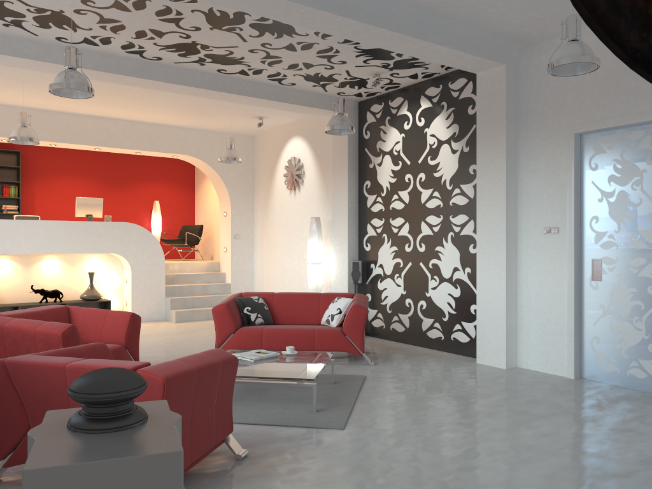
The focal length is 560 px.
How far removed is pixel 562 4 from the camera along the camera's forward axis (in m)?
5.06

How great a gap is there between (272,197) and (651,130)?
22.1ft

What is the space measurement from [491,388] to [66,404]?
12.4 ft

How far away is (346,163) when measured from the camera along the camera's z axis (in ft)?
27.7

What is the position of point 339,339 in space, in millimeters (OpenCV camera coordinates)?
(146, 1063, 6307)

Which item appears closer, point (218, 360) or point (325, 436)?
point (218, 360)

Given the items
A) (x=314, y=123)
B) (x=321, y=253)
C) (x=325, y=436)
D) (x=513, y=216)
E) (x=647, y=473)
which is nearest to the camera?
(x=647, y=473)

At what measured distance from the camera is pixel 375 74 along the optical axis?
7120 mm

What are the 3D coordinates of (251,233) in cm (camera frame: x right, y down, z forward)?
(-148, -22, 1117)

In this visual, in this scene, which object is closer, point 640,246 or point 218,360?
point 218,360

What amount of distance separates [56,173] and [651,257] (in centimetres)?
1105

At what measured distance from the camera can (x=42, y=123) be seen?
29.5ft

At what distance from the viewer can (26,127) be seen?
24.5ft

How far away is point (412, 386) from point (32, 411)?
11.1 feet

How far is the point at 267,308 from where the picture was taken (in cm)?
693

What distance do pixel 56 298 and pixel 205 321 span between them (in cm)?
250

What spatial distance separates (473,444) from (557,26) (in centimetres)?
412

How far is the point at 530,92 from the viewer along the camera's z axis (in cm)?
610

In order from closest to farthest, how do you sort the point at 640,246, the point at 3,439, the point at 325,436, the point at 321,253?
the point at 3,439 < the point at 325,436 < the point at 640,246 < the point at 321,253

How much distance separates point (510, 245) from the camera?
6.16m

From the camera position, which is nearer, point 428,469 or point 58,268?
point 428,469

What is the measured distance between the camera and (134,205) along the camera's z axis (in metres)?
12.8

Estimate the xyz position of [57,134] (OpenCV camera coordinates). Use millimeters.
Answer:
(-4337, -1775, 9125)
